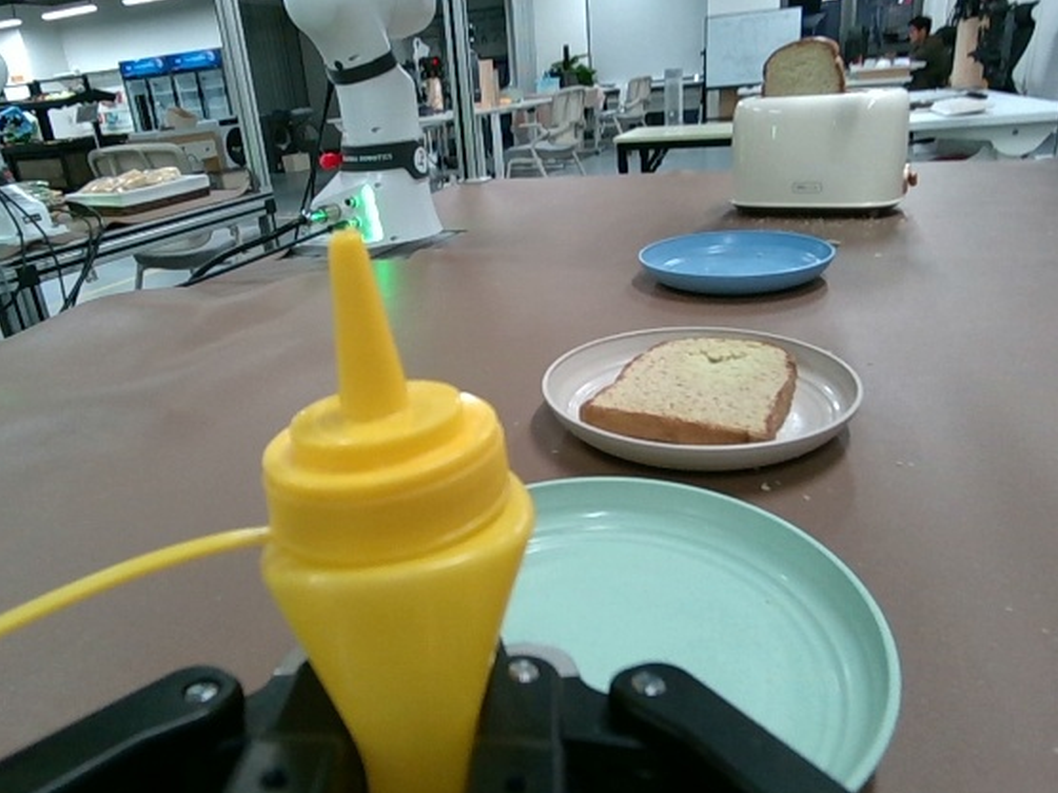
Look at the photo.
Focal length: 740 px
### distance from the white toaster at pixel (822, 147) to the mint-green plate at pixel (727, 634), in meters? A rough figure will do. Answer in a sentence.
The segment joining the white toaster at pixel (822, 147) and the mint-green plate at pixel (727, 634) has a length of 0.90 meters.

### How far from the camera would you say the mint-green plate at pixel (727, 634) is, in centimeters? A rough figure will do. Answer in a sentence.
From the viewpoint of this photo, the mint-green plate at pixel (727, 634) is 29 centimeters away.

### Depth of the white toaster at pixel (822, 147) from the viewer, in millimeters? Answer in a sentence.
From where the picture was taken, the white toaster at pixel (822, 147) is about 1006 millimeters away.

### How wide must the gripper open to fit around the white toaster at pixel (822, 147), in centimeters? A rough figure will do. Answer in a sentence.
The white toaster at pixel (822, 147) is approximately 15 centimeters in width.

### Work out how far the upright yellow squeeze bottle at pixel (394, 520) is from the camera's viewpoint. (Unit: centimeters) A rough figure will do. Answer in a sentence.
Measured from the camera, the upright yellow squeeze bottle at pixel (394, 520) is 10 centimeters away.

